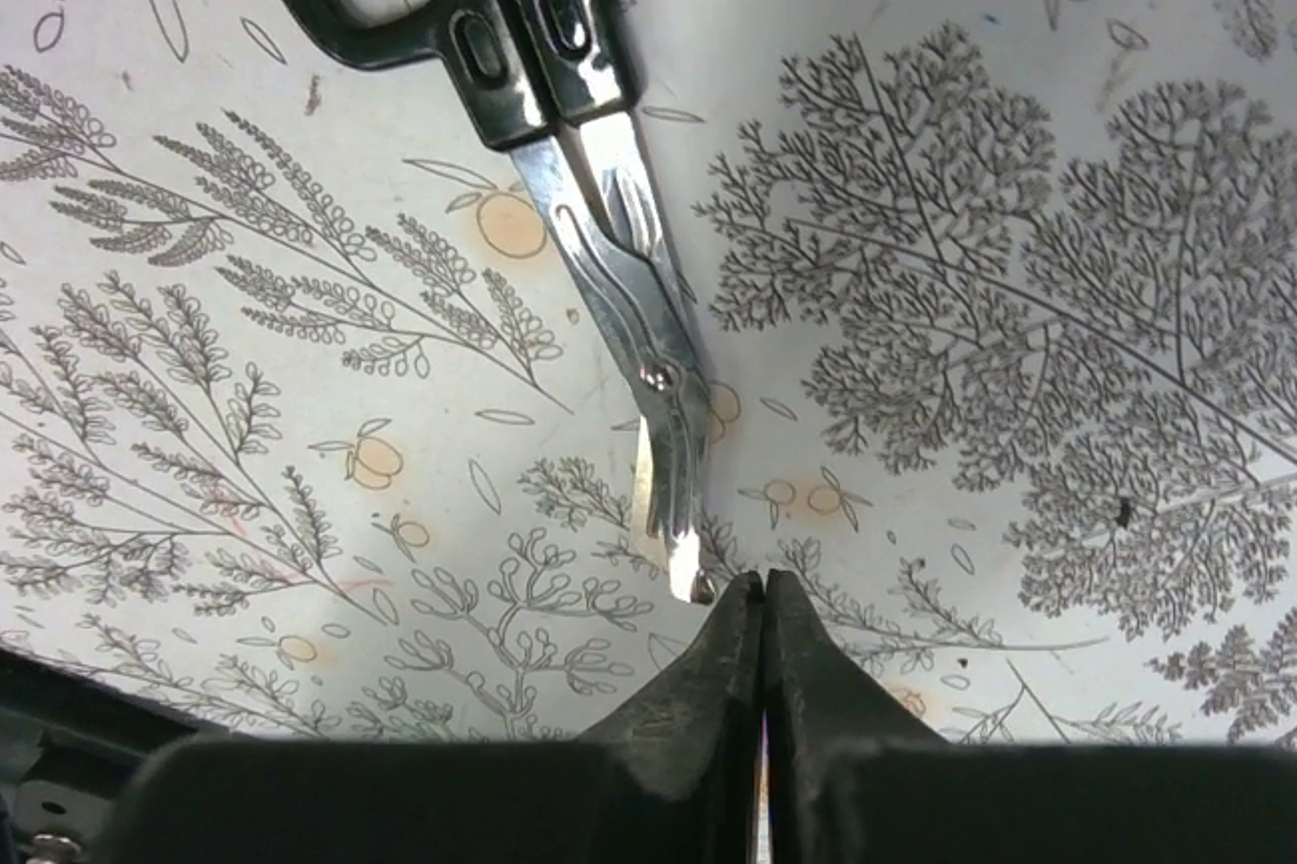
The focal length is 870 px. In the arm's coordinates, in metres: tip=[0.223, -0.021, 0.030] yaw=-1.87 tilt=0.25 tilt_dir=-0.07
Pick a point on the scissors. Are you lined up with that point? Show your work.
Scissors: at (527, 48)
Where the gripper would land: (773, 487)
Gap right in the picture ≈ -0.035 m
Gap up in the picture ≈ 0.080 m
Picture right, in the arm's axes = (cos(yaw), sin(yaw)) = (cos(-1.87), sin(-1.87)) = (-0.295, -0.956)
Picture up, in the arm's axes = (-sin(yaw), cos(yaw)) = (0.956, -0.295)
Move = gap right * picture right + gap up * picture up = -0.035 * (-0.295, -0.956) + 0.080 * (0.956, -0.295) = (0.087, 0.010) m
Target = tip + move = (0.223, -0.021) + (0.087, 0.010) = (0.310, -0.011) m
Length of the move = sqrt(0.087^2 + 0.010^2) = 0.088 m
Lined up (within 0.02 m)? 0.088 >= 0.02, so no
